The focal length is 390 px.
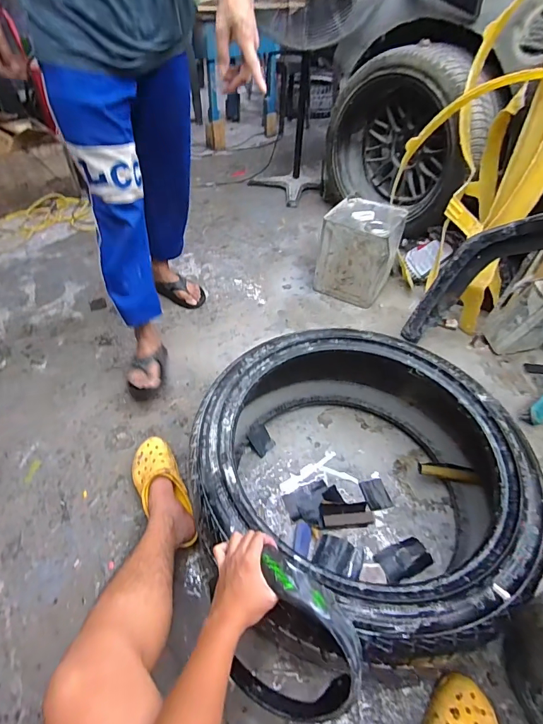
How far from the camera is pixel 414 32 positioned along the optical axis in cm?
146.1

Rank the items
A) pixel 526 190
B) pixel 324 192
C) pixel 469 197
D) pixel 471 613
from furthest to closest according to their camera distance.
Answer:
pixel 324 192 > pixel 469 197 > pixel 526 190 > pixel 471 613

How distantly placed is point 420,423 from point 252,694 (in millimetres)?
735

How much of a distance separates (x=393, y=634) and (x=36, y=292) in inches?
61.45

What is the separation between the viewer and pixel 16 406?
1082 millimetres

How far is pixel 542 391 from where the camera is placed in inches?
47.32

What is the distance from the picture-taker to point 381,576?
2.759ft

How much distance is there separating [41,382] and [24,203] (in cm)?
132.1

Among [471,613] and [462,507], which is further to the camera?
[462,507]

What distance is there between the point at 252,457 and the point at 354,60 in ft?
6.01

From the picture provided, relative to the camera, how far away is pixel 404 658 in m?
0.58

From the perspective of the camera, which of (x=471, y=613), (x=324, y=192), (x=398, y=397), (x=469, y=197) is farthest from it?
(x=324, y=192)

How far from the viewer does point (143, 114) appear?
44.18 inches

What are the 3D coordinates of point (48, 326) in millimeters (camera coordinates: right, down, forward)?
(-795, -127, 1343)

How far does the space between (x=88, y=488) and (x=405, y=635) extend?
738 mm

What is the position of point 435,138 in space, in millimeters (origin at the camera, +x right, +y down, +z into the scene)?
(636, -877, 1540)

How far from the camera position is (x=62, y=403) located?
1112mm

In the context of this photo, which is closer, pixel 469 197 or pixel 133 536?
pixel 133 536

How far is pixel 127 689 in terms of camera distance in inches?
17.36

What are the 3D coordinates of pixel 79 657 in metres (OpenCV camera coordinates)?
(-0.222, 0.339, 0.454)

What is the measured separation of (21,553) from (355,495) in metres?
0.76

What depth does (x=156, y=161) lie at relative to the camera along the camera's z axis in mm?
1230
